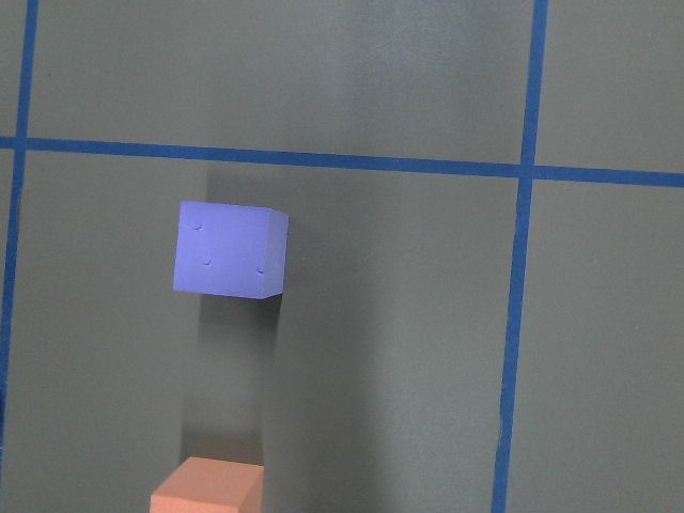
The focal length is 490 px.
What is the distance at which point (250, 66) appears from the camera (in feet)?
1.262

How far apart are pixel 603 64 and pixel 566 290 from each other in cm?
16.7

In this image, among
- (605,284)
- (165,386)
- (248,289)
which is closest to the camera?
(248,289)

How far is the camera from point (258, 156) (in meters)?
0.384

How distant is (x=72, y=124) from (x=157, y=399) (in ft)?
0.762

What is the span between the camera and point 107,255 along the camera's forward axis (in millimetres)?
396

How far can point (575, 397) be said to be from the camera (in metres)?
0.360

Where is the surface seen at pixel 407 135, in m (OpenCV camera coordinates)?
(0.049, -0.090, 0.373)

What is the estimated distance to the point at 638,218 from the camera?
356 mm

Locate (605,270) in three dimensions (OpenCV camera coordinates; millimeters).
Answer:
(191, 12, 358)

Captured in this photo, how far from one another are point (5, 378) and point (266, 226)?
0.271m

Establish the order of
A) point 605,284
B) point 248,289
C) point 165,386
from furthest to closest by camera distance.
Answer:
point 165,386 → point 605,284 → point 248,289

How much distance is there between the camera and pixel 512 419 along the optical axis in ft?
1.197

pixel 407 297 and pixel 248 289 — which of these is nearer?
pixel 248 289

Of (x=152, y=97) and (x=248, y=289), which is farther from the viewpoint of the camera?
(x=152, y=97)

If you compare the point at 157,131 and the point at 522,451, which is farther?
the point at 157,131

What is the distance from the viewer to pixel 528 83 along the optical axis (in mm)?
364

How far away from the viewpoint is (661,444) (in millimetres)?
354

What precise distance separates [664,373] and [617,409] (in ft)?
0.139

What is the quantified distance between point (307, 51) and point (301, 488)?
337 mm

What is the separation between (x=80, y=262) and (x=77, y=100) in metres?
0.131

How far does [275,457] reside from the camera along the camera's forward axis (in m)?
0.382

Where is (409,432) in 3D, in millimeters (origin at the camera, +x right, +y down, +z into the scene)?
(51, 134, 372)
